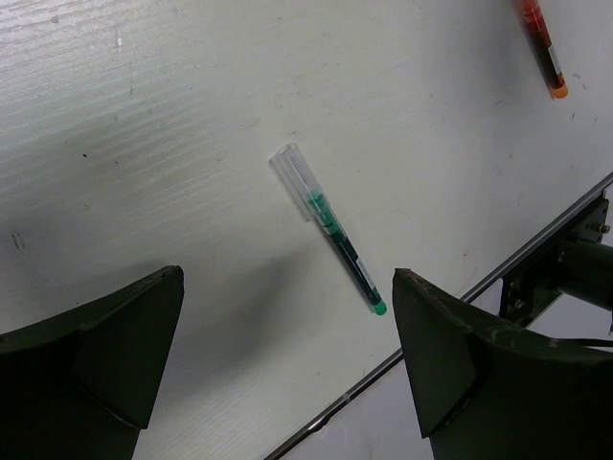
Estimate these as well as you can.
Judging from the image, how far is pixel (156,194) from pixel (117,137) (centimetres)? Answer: 2.7
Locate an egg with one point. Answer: not in frame
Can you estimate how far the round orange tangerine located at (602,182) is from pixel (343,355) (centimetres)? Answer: round orange tangerine not visible
